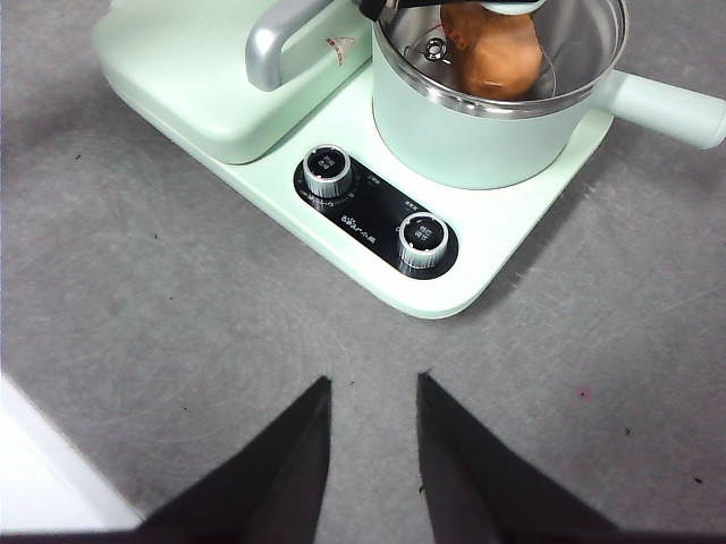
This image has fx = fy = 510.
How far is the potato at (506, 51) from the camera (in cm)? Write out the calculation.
Physical size: about 6.0 cm
Opposite edges: (449, 51), (541, 51)
Size in pixels = 541 - 449 = 92 px
Depth = focal length * physical size / size in pixels = 510 * 6.0 / 92 = 33.3 cm
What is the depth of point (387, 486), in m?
0.34
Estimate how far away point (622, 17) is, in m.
0.32
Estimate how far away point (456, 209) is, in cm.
36.5
